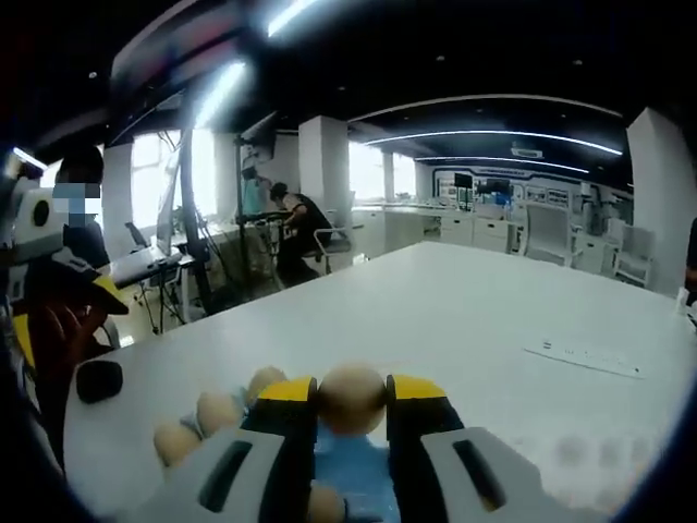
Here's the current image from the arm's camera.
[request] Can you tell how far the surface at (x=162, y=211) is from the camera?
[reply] Roughly 0.40 meters from the viewpoint.
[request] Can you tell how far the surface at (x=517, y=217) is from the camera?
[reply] Roughly 2.09 meters from the viewpoint.
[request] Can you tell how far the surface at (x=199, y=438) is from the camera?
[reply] Roughly 0.10 meters from the viewpoint.
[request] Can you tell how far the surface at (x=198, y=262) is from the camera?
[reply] Roughly 0.49 meters from the viewpoint.
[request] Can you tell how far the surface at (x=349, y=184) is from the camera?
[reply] Roughly 4.36 meters from the viewpoint.
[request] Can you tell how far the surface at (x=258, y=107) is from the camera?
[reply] Roughly 2.95 meters from the viewpoint.
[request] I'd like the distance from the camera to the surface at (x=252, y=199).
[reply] Approximately 1.44 meters.
